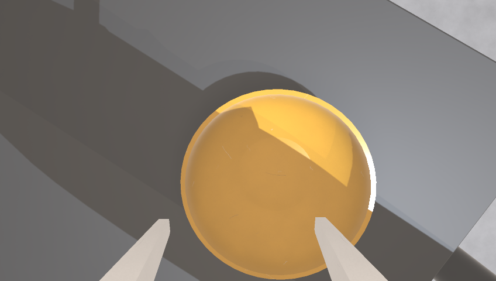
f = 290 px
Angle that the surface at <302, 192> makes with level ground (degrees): 0°
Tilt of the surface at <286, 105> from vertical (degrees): 36°
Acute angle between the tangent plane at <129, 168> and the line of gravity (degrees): 90°
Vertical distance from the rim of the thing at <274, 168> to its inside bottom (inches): 1.7 inches
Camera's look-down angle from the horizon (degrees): 81°
